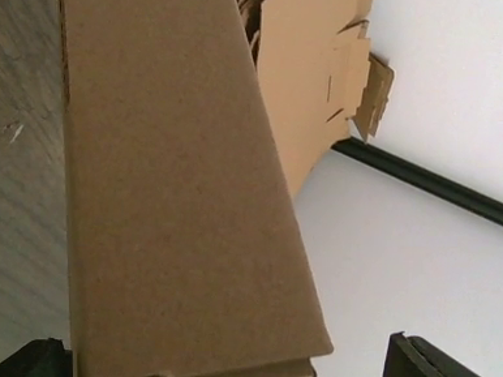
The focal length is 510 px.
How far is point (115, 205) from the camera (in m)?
0.07
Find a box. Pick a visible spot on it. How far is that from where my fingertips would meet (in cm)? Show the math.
Where the fingertips would meet: pixel (226, 364), depth ≈ 9.5 cm
Box: pixel (198, 324), depth ≈ 6.3 cm
Ahead = object depth − fingertip depth = 6.3 − 9.5 = -3.2 cm
Right of the fingertips ≈ -0.4 cm
Down from the fingertips ≈ -1.7 cm
Total distance = √(ahead² + right² + down²) = √((-3.2)² + (-0.4)² + (-1.7)²) = 3.6 cm
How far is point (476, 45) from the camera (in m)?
0.65
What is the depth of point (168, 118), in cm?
7.6
